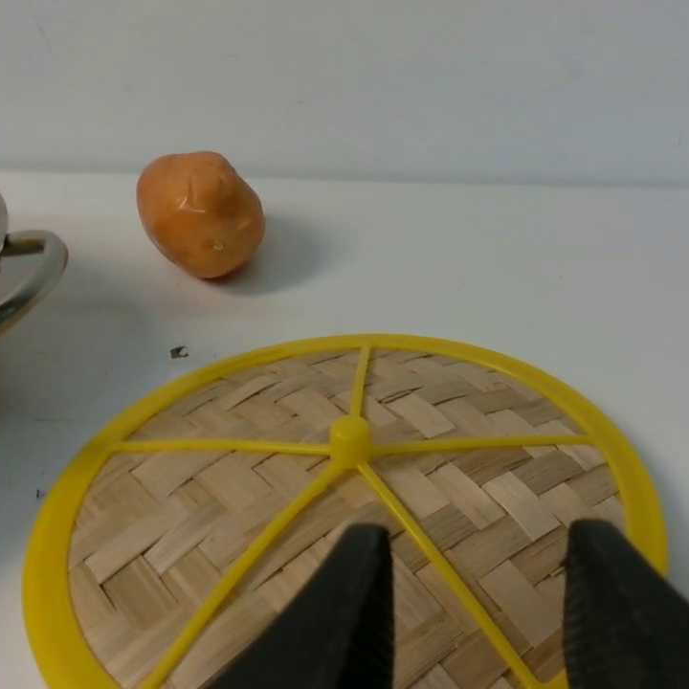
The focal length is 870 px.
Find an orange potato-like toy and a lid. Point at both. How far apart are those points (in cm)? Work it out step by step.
Orange potato-like toy: at (198, 204), depth ≈ 43.3 cm
Lid: at (402, 432), depth ≈ 33.7 cm
Difference across the image ≈ 15.0 cm
Depth difference = 43.3 − 33.7 = 9.6 cm
Total distance = √(difference across the image² + depth difference²) = √(15.0² + 9.6²) = 17.8 cm
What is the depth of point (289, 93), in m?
0.550
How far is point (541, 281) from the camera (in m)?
0.468
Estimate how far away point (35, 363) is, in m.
0.404
